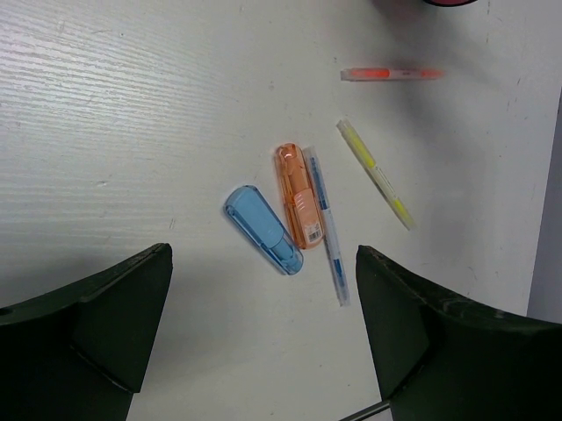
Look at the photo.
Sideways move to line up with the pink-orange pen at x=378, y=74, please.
9.7 cm to the right.
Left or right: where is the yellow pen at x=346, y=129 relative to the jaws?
Right.
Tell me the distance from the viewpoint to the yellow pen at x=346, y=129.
Roughly 30.0 cm.
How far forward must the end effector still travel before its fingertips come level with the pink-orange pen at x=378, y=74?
Roughly 21.3 cm.
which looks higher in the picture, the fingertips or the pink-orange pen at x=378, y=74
The pink-orange pen at x=378, y=74.
